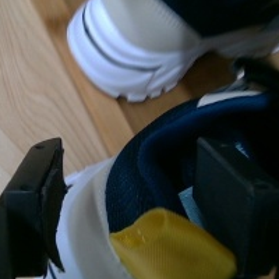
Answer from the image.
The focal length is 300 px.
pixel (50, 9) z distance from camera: 21.6 centimetres
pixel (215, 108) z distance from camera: 11.6 centimetres
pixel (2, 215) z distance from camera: 6.3 centimetres
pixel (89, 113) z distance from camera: 21.1 centimetres
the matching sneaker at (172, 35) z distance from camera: 17.2 centimetres
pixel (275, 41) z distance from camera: 22.9 centimetres
